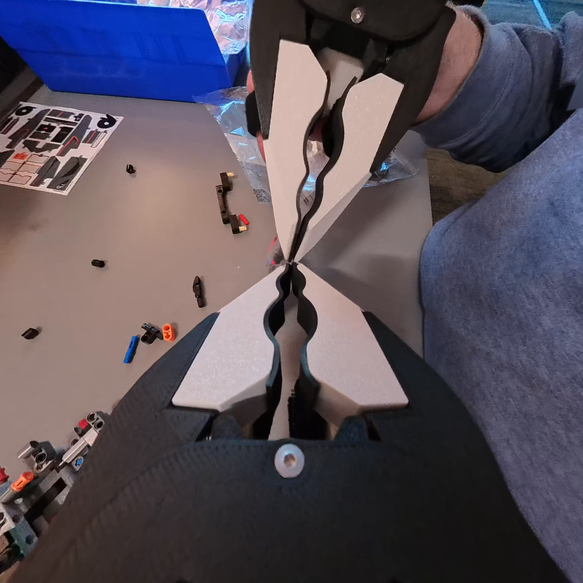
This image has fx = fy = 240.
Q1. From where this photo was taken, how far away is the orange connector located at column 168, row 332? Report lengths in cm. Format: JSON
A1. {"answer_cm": 22.1}

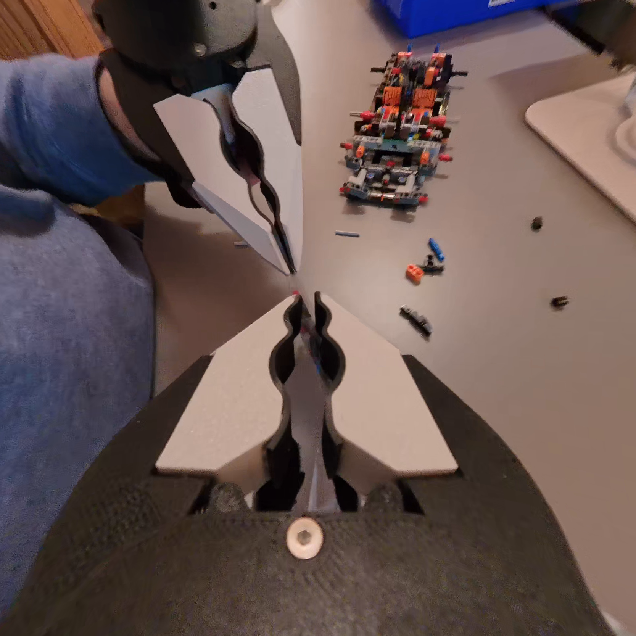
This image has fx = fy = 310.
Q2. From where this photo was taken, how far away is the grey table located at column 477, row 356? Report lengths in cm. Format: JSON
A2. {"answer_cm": 23.7}

